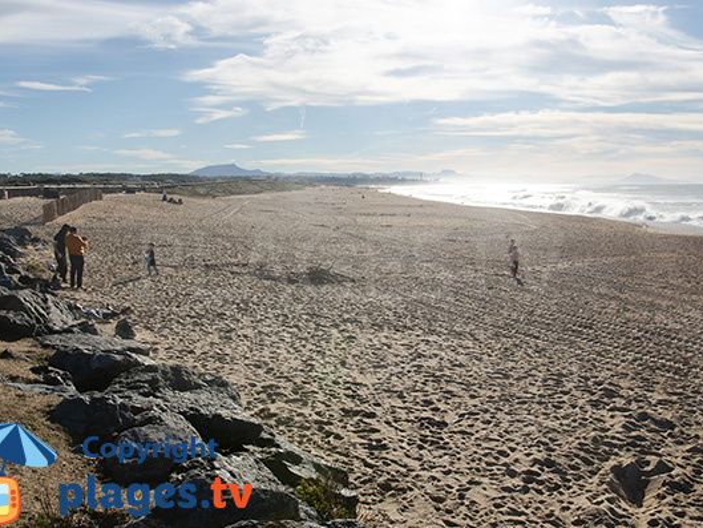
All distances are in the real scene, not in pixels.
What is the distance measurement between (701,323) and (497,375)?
670 cm

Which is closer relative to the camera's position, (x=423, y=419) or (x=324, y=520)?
(x=324, y=520)

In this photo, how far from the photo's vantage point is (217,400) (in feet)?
19.1

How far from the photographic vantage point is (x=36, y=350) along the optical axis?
6926 millimetres

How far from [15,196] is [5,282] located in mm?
33806

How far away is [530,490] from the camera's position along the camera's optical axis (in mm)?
5559

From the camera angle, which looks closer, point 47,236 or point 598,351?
point 598,351

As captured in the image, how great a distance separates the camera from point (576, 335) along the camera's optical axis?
1117 cm

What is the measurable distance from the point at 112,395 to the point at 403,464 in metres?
3.17

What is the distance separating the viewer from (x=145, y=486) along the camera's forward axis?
4.15 metres

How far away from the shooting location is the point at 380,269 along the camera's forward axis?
60.7 feet

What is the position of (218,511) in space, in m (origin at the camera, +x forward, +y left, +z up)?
(3.78, 0.95, -1.77)

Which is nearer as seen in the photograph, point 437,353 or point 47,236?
point 437,353

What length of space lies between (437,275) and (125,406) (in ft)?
45.0

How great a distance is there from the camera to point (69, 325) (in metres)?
8.63

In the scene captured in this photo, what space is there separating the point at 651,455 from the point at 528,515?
2214 mm

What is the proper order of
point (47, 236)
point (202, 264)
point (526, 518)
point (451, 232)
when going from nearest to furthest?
point (526, 518)
point (202, 264)
point (47, 236)
point (451, 232)

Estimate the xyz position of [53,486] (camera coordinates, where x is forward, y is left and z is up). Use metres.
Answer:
(3.87, 2.18, -1.62)

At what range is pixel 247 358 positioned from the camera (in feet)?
29.7

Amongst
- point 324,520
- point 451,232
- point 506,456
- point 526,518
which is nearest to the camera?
point 324,520

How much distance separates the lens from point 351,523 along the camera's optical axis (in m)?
4.02

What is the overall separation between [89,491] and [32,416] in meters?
1.25

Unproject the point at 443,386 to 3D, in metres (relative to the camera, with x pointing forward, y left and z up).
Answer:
(8.23, -1.43, -1.91)
